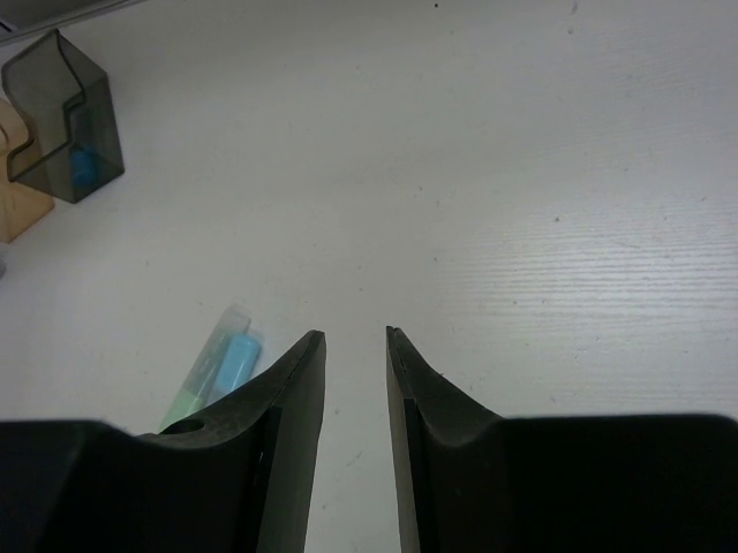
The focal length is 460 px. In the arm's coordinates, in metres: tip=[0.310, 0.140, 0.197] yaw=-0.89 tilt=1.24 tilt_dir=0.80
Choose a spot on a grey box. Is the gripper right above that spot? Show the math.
Grey box: pixel (70, 121)
Spot straight below the gripper: (452, 390)
Gap right in the picture ≈ -0.333 m
Gap up in the picture ≈ 0.258 m
Picture right, in the arm's axes = (cos(yaw), sin(yaw)) = (cos(-0.89), sin(-0.89)) = (0.629, -0.777)
Picture up, in the arm's axes = (-sin(yaw), cos(yaw)) = (0.777, 0.629)
Move = gap right * picture right + gap up * picture up = -0.333 * (0.629, -0.777) + 0.258 * (0.777, 0.629) = (-0.009, 0.421) m
Goal = tip + move = (0.310, 0.140) + (-0.009, 0.421) = (0.301, 0.561) m
Distance to move = sqrt((-0.009)^2 + 0.421^2) = 0.421 m
Lined up (within 0.02 m)? 0.421 >= 0.02, so no
